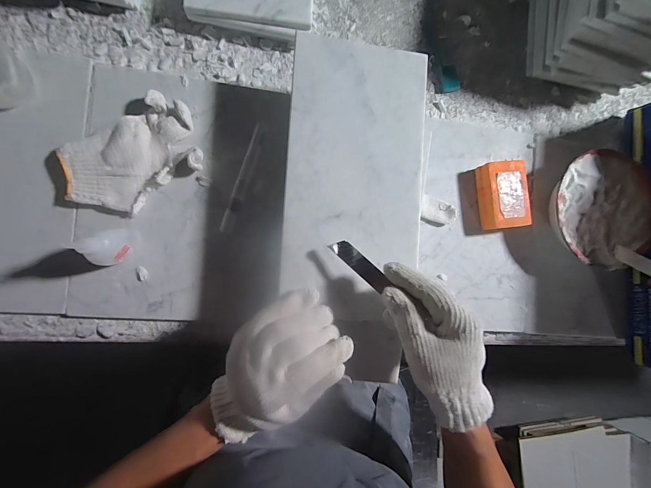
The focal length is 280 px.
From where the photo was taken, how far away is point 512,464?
1.18 m

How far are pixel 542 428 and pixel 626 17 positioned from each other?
4.650 feet

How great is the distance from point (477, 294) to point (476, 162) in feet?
0.64

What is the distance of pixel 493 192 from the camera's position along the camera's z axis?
1.271 feet

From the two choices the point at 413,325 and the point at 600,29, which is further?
the point at 600,29

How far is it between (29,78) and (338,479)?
20.86 inches

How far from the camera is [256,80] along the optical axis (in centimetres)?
38.3

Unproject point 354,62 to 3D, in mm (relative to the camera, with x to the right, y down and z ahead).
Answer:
(31, -199, 310)

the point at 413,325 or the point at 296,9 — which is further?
the point at 296,9

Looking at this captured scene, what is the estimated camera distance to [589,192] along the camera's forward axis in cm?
38.6

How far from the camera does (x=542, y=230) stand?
419mm

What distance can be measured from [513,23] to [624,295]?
46.9 centimetres

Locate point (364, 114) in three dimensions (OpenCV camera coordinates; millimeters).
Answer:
(43, -143, 310)

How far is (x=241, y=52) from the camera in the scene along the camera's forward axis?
1.250ft

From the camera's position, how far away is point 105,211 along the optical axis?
0.34 meters

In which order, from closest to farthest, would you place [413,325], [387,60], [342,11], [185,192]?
[413,325]
[387,60]
[185,192]
[342,11]

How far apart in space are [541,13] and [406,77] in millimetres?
327

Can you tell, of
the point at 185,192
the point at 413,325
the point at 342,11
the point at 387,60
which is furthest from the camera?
the point at 342,11

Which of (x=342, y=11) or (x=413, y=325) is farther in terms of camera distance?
(x=342, y=11)

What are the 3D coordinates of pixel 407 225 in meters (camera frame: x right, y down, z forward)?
(0.089, -0.021, 0.307)

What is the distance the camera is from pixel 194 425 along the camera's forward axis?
272 mm

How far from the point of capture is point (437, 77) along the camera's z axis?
42.1 centimetres

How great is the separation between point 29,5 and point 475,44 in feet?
1.98
